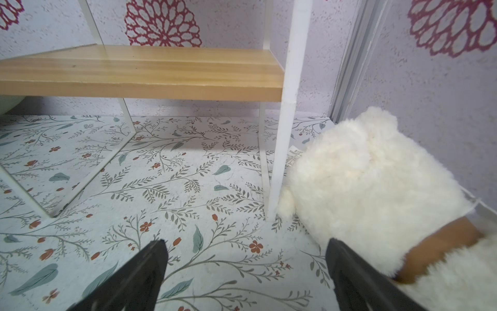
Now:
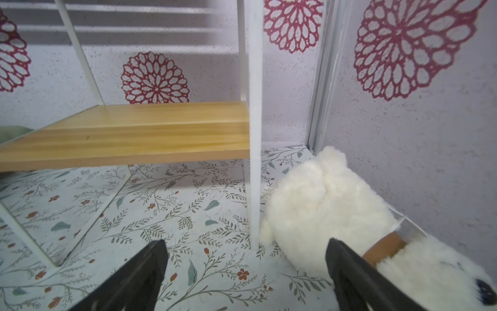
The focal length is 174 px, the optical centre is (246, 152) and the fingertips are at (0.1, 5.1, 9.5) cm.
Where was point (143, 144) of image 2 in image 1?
[141, 75]
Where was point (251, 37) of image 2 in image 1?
out of view
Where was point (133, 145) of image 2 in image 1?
[129, 74]
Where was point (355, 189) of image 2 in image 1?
[413, 158]
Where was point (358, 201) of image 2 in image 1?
[418, 173]
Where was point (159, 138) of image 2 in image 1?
[162, 71]
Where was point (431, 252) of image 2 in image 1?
out of view
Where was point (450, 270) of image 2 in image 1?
out of view
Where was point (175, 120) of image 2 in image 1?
[184, 59]
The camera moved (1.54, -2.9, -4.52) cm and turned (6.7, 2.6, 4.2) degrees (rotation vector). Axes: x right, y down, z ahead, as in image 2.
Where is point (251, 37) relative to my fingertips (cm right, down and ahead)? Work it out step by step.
In image 1: out of view, so can't triangulate
Depth by eye ≈ 13.4 cm
Right of the camera ≈ 0.4 cm
Down from the camera ≈ -8.2 cm
From the fingertips = (right, down, depth) - fingertips = (0.4, -8.2, 13.4) - (0.1, 5.1, 9.5) = (0.3, -13.3, 3.9) cm
Between the fingers? no
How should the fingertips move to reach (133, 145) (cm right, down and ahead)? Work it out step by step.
In image 1: (129, 74)
Lens distortion: small, but non-square pixels can throw off triangulation
Depth by eye ≈ 19.5 cm
Right of the camera = (x - centre x) · depth / focal length = (133 - 246) · 19.5 / 174 = -12.7 cm
Down from the camera = (y - centre y) · depth / focal length = (145 - 152) · 19.5 / 174 = -0.8 cm
From the fingertips = (right, down, depth) - fingertips = (-12.7, -0.8, 19.5) - (0.1, 5.1, 9.5) = (-12.8, -5.9, 10.0) cm
Between the fingers? no
